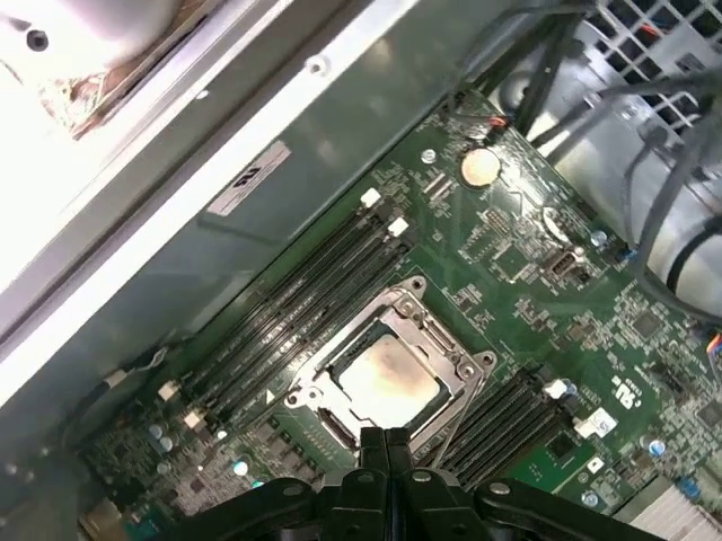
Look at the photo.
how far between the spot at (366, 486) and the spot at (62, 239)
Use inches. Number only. 3.5
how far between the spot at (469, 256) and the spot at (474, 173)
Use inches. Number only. 1.7
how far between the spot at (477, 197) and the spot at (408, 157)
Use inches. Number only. 1.7
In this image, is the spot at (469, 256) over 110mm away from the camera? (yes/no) Yes
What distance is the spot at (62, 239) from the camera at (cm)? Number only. 9.8
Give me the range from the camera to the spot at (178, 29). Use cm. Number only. 26.3
